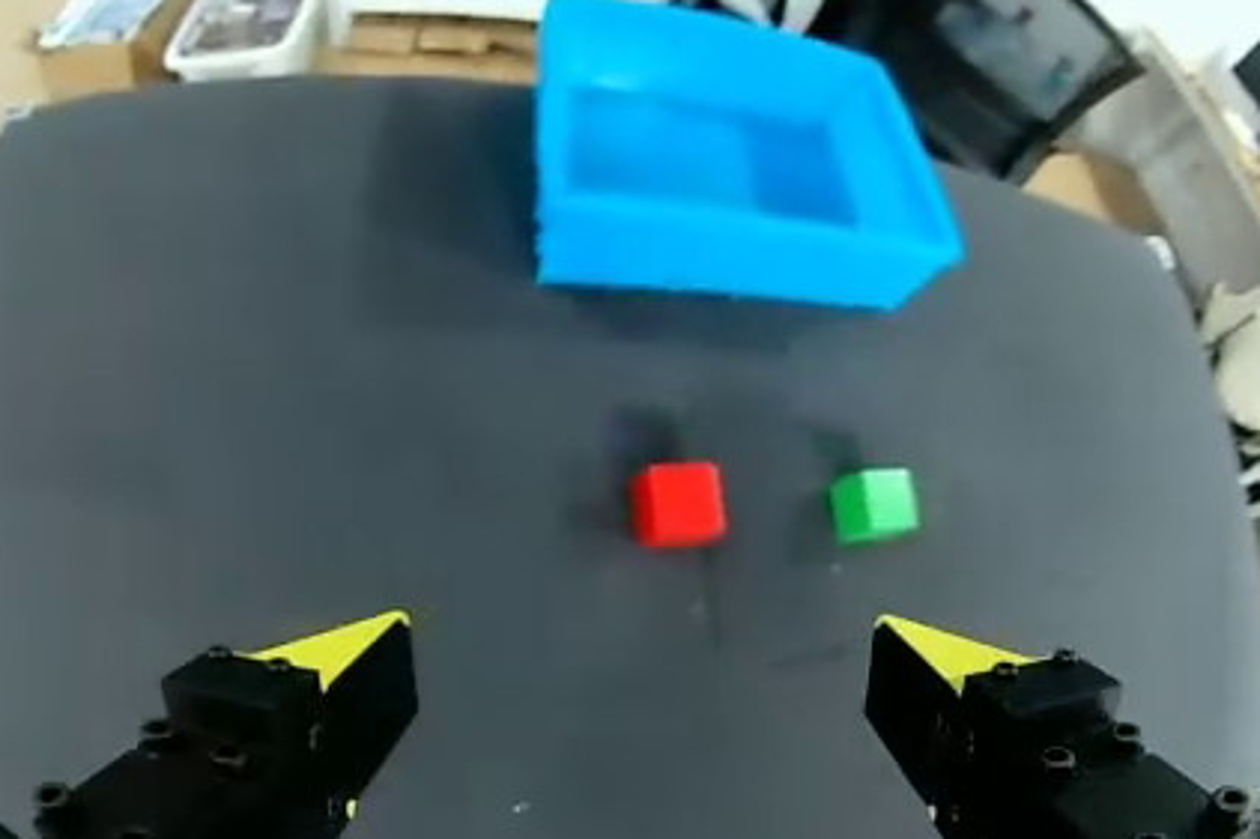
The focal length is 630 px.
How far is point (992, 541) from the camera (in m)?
0.33
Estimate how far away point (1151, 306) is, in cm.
51.6
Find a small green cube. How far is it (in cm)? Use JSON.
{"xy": [876, 506], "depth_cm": 28.4}
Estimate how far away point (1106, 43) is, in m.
0.68
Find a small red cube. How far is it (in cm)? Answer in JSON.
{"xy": [679, 497], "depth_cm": 25.7}
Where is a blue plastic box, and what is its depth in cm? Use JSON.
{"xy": [718, 153], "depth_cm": 38.1}
